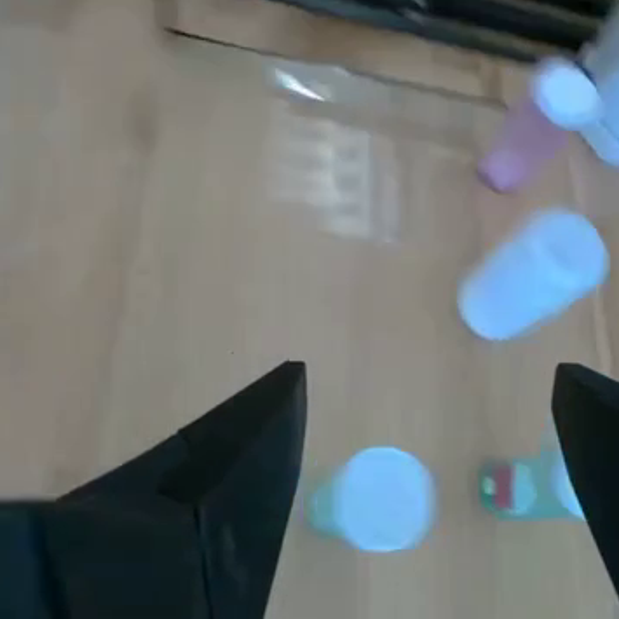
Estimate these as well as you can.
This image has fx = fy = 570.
1. How far in front of the tool tip does the pink bottle at <530, 135> sit along the gripper's pointing direction, ignoring sideways offset? Use millimetres.
153
2. The pink bottle at <530, 135> is the target. How far do I shift sideways and vertically to align? Use millimetres. Positive means right and up.
+56, +39
